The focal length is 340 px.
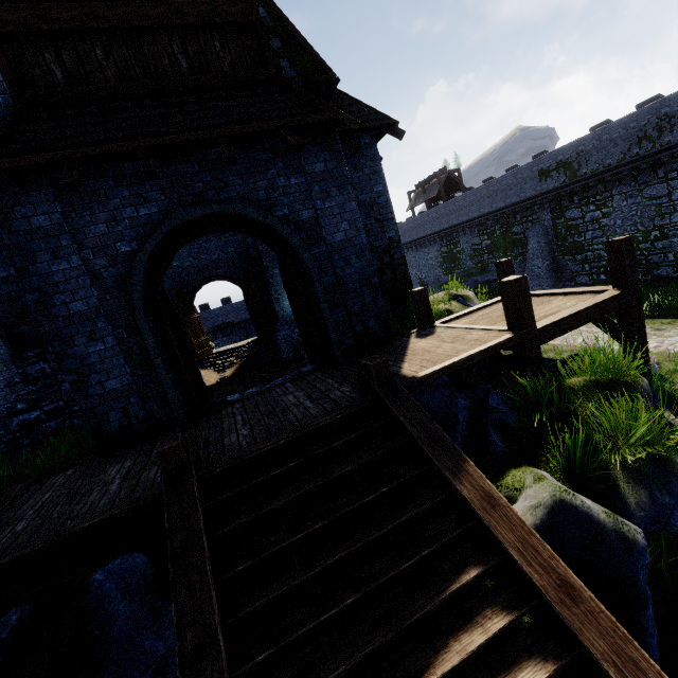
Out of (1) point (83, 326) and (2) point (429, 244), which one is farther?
(2) point (429, 244)

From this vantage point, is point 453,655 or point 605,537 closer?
point 453,655

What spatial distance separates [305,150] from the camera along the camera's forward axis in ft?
23.3

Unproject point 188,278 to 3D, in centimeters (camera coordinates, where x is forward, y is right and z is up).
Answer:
(1698, -756, 305)

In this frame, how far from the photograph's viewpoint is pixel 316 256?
7.39 meters

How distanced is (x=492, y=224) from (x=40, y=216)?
110 feet

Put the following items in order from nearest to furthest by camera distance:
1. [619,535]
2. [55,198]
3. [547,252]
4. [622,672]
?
[622,672]
[619,535]
[55,198]
[547,252]

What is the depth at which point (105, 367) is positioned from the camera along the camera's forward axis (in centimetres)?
614

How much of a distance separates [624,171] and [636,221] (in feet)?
10.8

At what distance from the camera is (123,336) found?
6.25 meters

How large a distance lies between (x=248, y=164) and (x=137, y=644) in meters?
7.29

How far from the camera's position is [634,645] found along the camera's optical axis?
8.81 feet

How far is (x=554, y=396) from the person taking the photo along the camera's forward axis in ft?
16.5

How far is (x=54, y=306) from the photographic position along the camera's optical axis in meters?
5.82

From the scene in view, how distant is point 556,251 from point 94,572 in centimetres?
3245

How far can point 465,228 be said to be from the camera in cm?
3516

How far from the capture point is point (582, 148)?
74.6 ft

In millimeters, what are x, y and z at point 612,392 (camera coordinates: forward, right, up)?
(4492, 3629, -709)

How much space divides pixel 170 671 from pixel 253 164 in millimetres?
7576

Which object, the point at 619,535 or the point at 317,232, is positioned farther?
the point at 317,232

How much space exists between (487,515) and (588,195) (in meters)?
28.4

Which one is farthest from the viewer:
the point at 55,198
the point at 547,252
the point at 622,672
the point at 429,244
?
the point at 429,244

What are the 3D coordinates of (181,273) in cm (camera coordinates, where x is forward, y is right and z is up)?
(1688, -783, 324)
